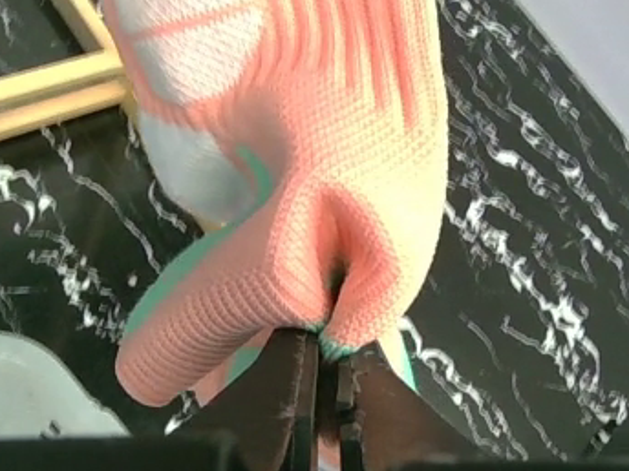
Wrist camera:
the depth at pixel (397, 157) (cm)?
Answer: 11.7 centimetres
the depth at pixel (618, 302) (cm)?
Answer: 62.6 centimetres
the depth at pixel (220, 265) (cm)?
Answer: 12.4 centimetres
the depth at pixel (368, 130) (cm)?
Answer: 11.7 centimetres
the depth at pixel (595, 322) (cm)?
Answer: 60.2 centimetres
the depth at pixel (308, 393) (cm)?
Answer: 9.8 centimetres
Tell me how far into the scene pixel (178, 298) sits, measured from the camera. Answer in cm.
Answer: 13.1 centimetres
